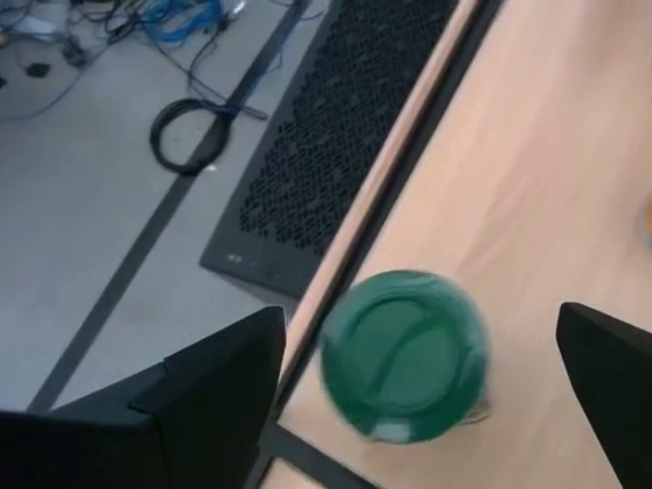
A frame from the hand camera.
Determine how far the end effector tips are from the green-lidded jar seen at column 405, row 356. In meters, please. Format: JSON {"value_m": 0.010}
